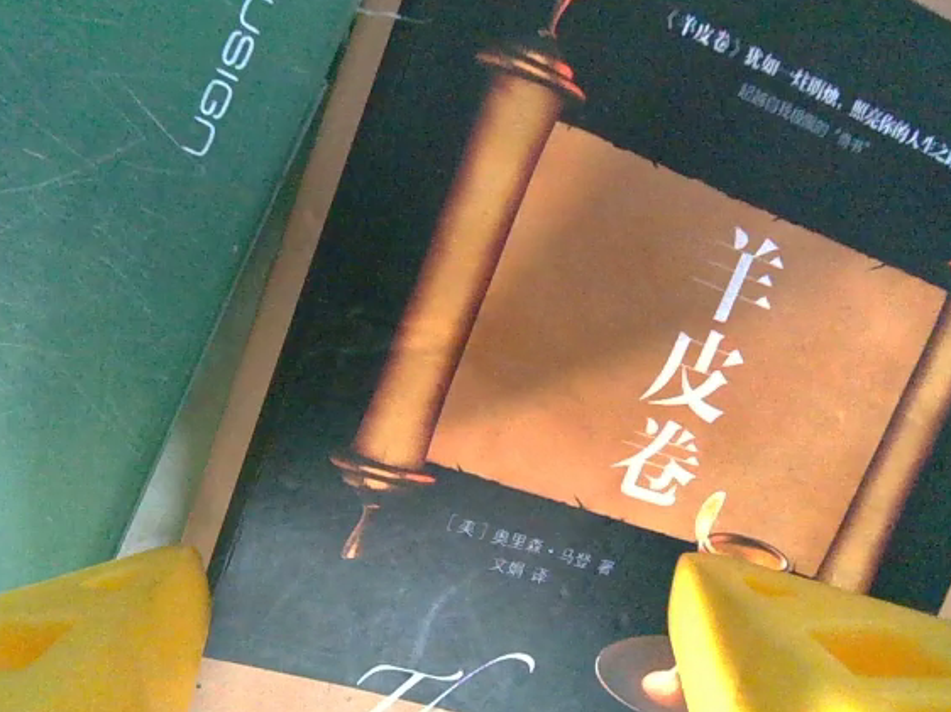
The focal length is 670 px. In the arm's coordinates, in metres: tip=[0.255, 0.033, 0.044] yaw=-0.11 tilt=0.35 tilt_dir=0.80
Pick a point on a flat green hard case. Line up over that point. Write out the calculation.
Flat green hard case: at (58, 269)
Going straight down, the gripper lands at: (413, 524)
Gap right in the image ≈ -0.047 m
Gap up in the image ≈ 0.044 m
Image right, in the arm's axes = (cos(yaw), sin(yaw)) = (cos(-0.11), sin(-0.11)) = (0.994, -0.110)
Image up, in the arm's axes = (-sin(yaw), cos(yaw)) = (0.110, 0.994)
Move = gap right * image right + gap up * image up = -0.047 * (0.994, -0.110) + 0.044 * (0.110, 0.994) = (-0.042, 0.049) m
Goal = tip + move = (0.255, 0.033) + (-0.042, 0.049) = (0.213, 0.082) m
Length of the move = sqrt((-0.042)^2 + 0.049^2) = 0.065 m
Lined up already (within 0.02 m)? 0.065 >= 0.02, so no
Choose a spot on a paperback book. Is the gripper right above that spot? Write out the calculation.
Paperback book: at (581, 356)
Going straight down, the gripper lands at: (413, 524)
Gap right in the image ≈ 0.028 m
Gap up in the image ≈ 0.028 m
Image right, in the arm's axes = (cos(yaw), sin(yaw)) = (cos(-0.11), sin(-0.11)) = (0.994, -0.110)
Image up, in the arm's axes = (-sin(yaw), cos(yaw)) = (0.110, 0.994)
Move = gap right * image right + gap up * image up = 0.028 * (0.994, -0.110) + 0.028 * (0.110, 0.994) = (0.031, 0.025) m
Goal = tip + move = (0.255, 0.033) + (0.031, 0.025) = (0.286, 0.058) m
Length of the move = sqrt(0.031^2 + 0.025^2) = 0.040 m
Lined up (within 0.02 m)? 0.040 >= 0.02, so no
